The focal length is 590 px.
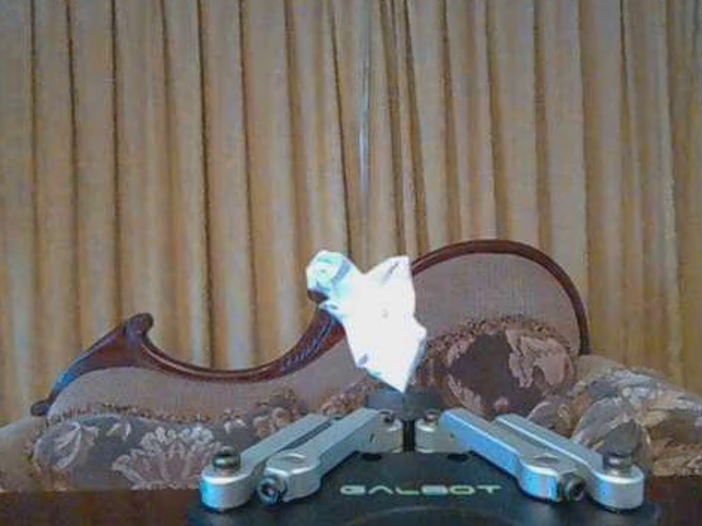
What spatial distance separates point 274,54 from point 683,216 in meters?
1.729

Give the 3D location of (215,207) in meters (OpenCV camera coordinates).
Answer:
(-0.532, -0.218, 2.320)

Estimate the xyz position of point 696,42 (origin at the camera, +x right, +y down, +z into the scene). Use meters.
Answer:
(1.372, -0.876, 2.247)

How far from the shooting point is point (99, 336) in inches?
91.90

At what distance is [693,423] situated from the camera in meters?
1.009

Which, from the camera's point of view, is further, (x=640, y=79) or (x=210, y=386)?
(x=640, y=79)

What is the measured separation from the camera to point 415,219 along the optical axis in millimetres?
2295

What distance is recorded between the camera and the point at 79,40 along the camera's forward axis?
2344 mm

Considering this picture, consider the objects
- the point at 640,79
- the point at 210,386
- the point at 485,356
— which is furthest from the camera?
the point at 640,79

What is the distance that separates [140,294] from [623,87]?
82.01 inches

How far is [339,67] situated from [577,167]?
40.00 inches

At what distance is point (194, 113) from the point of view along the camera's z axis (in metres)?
2.313

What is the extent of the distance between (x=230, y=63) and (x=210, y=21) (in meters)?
0.186

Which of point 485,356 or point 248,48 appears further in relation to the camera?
point 248,48

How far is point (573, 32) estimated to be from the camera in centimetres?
226.5

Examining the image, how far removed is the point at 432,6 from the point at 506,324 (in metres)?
1.425

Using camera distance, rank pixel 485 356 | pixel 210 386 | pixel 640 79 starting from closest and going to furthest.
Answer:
pixel 485 356
pixel 210 386
pixel 640 79

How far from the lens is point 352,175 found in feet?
7.482

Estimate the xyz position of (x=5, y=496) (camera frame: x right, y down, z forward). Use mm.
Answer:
(-361, 245, 615)

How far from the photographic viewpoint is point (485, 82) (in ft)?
7.521

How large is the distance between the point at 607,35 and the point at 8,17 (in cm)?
238.2

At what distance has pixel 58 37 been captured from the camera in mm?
2346

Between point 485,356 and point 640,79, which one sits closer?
point 485,356
